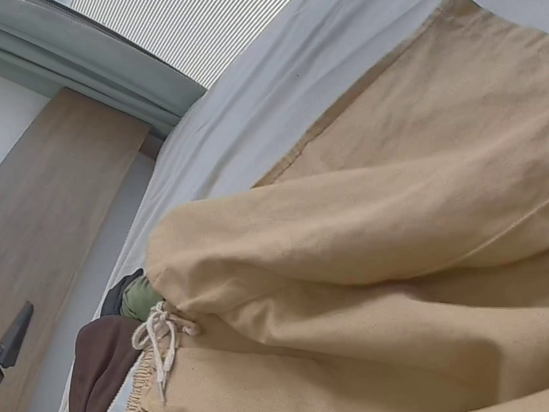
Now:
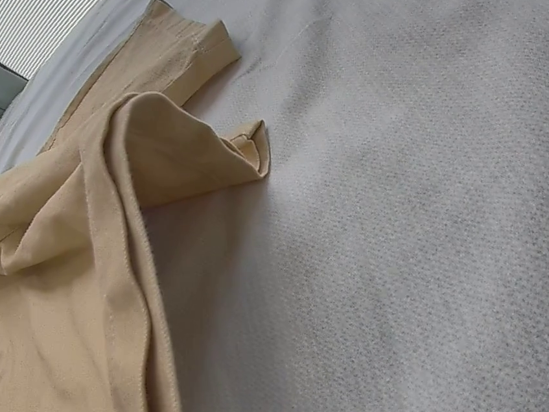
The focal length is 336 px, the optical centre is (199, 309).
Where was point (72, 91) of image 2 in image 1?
[310, 97]
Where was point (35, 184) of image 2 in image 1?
[397, 243]
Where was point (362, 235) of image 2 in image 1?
out of view
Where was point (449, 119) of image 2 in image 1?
out of view
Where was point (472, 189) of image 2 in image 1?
out of view
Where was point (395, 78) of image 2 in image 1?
out of view
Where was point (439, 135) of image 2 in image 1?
out of view
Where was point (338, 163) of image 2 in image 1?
out of view
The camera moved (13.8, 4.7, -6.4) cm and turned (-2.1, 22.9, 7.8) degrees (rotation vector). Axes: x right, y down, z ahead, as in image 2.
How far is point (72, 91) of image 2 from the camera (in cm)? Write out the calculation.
Match in image 1: (310, 97)
Lens distortion: too large to triangulate
Estimated depth ≈ 42.3 cm
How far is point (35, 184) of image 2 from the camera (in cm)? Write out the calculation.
Match in image 1: (397, 243)
Lens distortion: too large to triangulate
Estimated depth ≈ 21.4 cm
